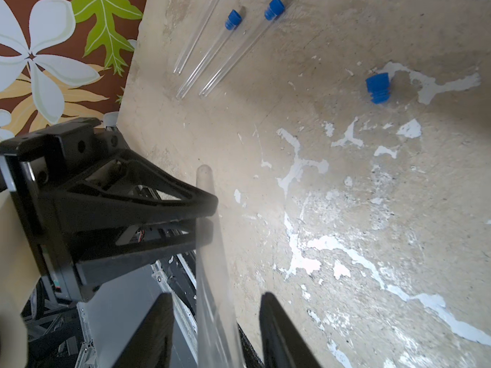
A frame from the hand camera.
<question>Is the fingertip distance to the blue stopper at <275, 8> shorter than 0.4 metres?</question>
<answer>yes</answer>
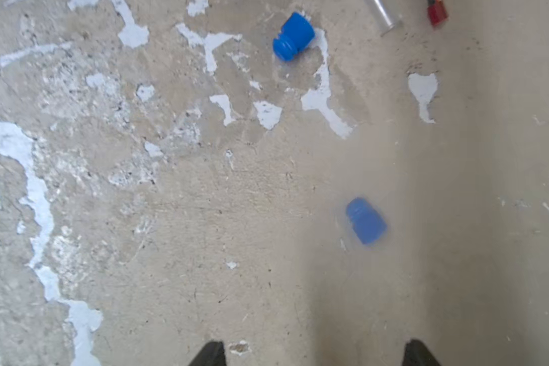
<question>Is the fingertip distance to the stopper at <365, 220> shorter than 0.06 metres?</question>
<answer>no</answer>
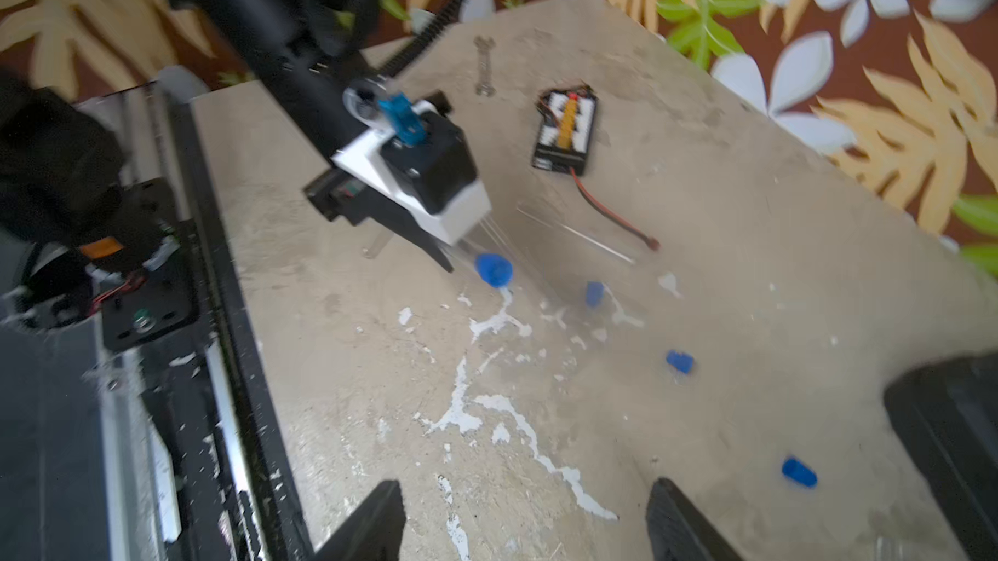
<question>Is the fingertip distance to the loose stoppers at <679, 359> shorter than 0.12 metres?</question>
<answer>no</answer>
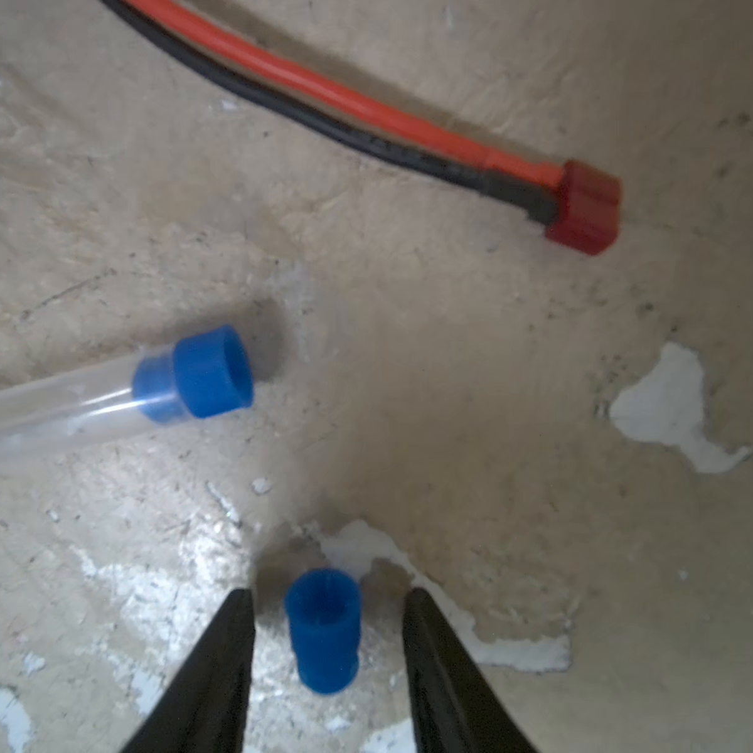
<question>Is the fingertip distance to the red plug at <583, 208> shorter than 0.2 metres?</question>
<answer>yes</answer>
